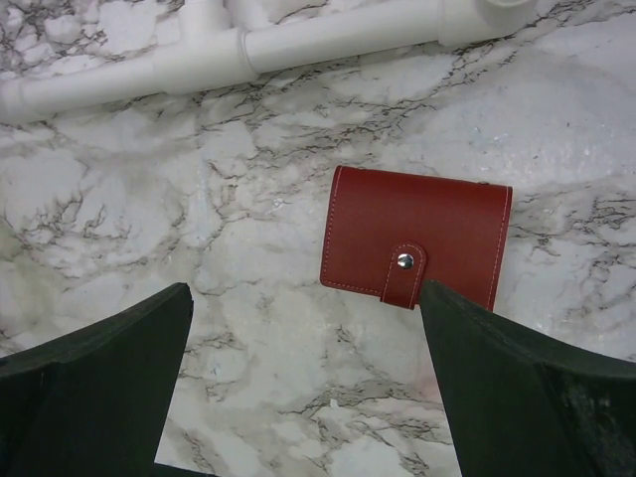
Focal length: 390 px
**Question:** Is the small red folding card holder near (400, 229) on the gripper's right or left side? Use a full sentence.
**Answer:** Aligning the TCP with the small red folding card holder near (400, 229) requires a shift to the right.

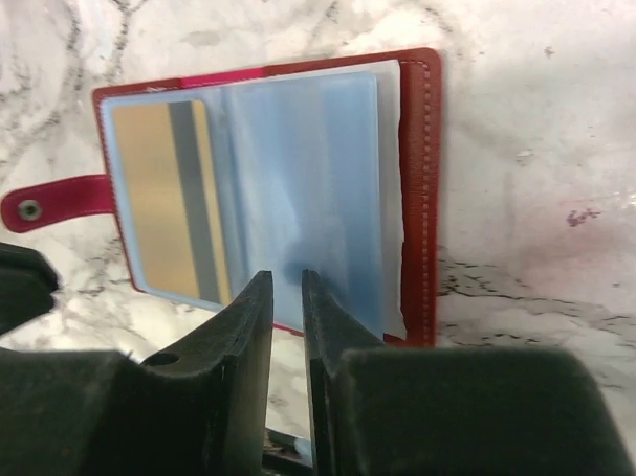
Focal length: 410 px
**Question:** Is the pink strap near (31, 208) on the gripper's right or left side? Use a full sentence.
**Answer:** Aligning the TCP with the pink strap near (31, 208) requires a shift to the left.

